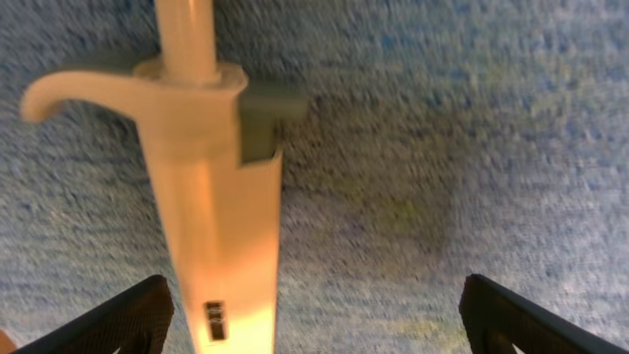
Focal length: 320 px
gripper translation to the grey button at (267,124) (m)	left: 0.010, then up: 0.052, then forward: 0.005
